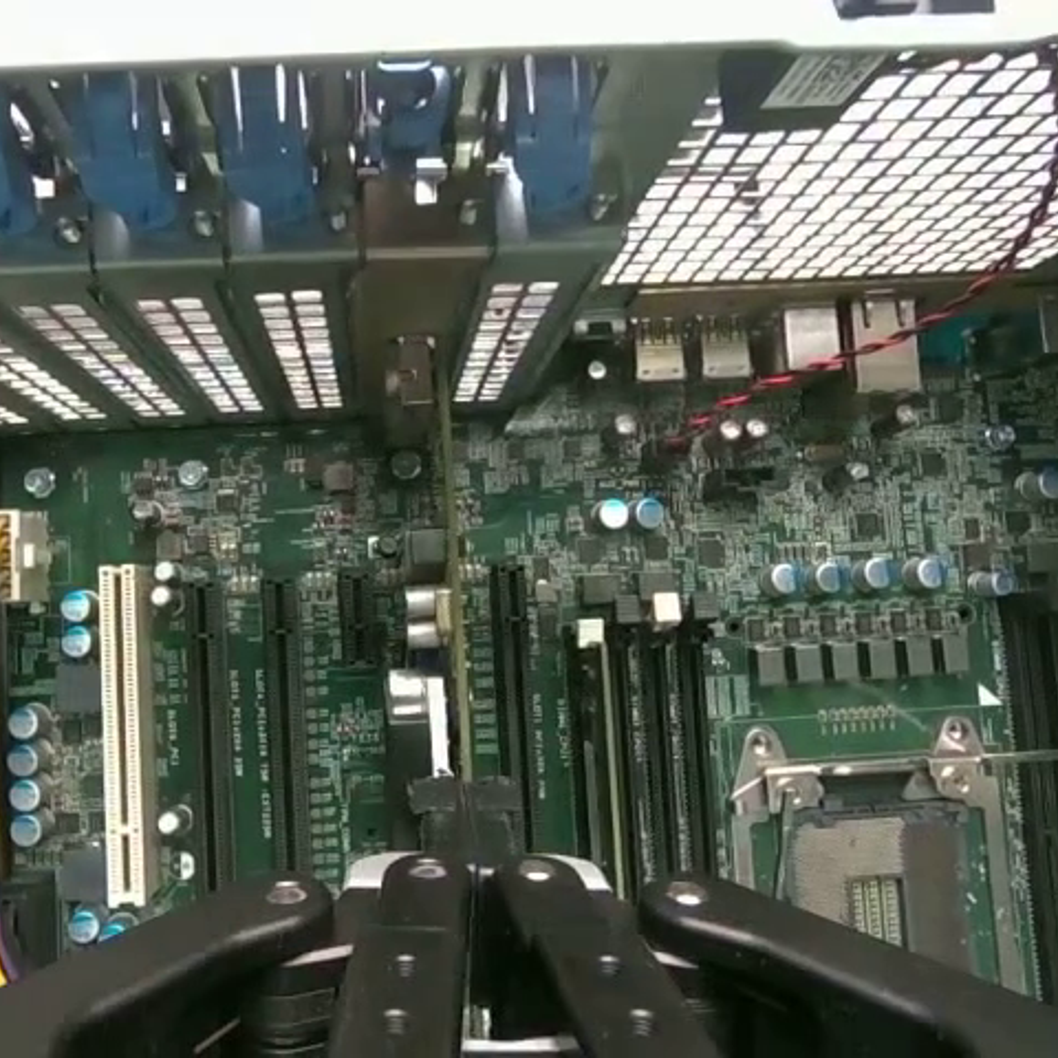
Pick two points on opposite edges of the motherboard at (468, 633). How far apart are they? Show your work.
Real span ≈ 27.6 cm
Edge pixels: (10, 610), (1007, 660)
Span in pixels = √((1007 − 10)² + (660 − 610)²) = 998 px
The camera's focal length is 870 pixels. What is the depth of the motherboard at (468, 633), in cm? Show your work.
Depth = focal length × real span ÷ span in pixels = 870 × 27.6 ÷ 998 = 24.1 cm
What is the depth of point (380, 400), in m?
0.22
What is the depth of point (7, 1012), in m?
0.08
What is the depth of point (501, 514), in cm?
24.0
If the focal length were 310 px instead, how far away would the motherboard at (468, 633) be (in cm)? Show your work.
Depth = focal length × real span ÷ span in pixels = 310 × 27.6 ÷ 998 = 8.6 cm
